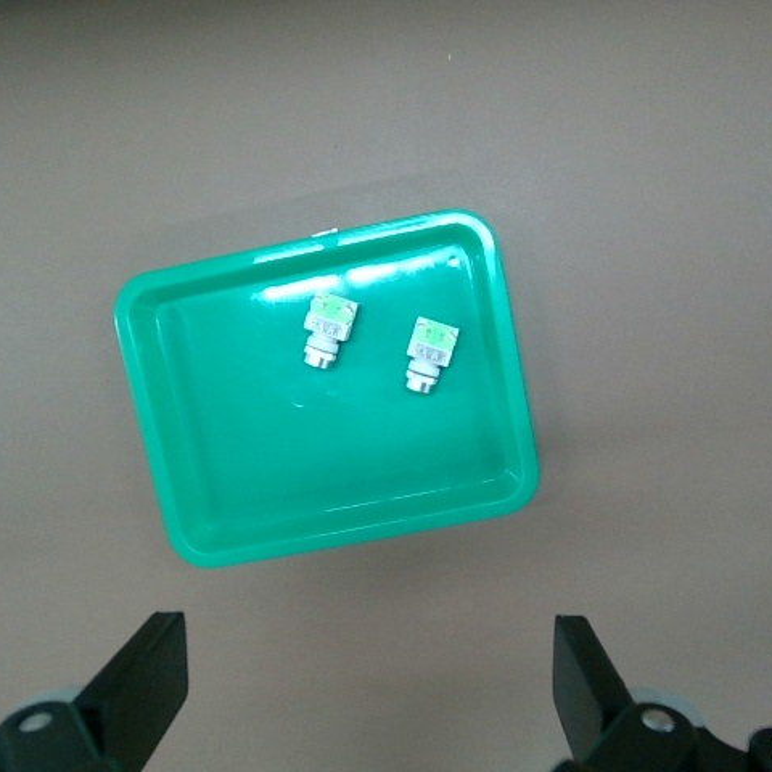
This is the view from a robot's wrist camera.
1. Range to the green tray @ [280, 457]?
22.5 inches
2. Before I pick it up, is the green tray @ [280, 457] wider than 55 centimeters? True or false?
False
